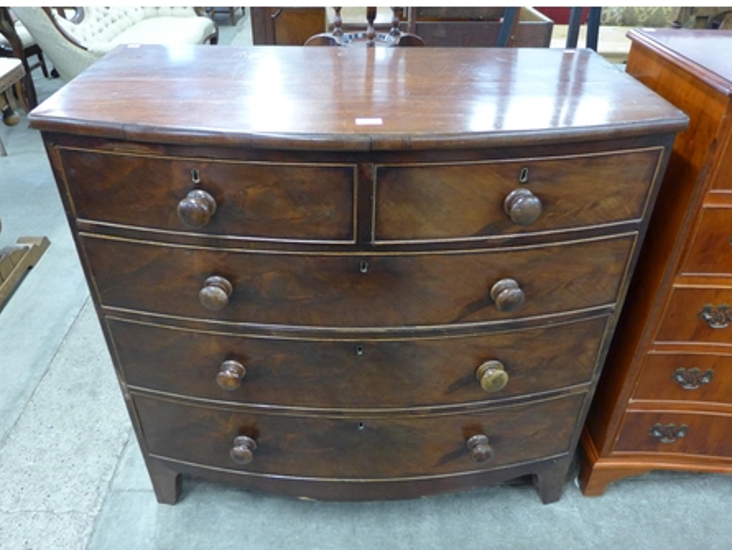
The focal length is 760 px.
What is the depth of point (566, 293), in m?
1.411
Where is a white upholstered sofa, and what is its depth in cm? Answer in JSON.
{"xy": [111, 32], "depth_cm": 443.1}
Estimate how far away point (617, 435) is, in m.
1.743
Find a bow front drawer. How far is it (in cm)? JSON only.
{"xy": [359, 366], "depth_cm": 145.0}
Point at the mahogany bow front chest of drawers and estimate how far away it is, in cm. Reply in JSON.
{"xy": [357, 254], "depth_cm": 130.0}
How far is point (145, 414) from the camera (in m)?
1.587
